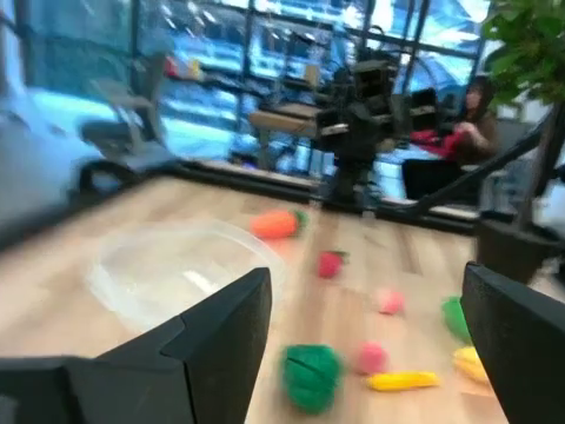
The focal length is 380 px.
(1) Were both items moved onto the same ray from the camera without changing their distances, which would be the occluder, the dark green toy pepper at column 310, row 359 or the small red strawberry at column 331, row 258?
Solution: The dark green toy pepper
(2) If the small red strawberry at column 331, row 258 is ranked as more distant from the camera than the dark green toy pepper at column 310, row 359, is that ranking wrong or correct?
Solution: Correct
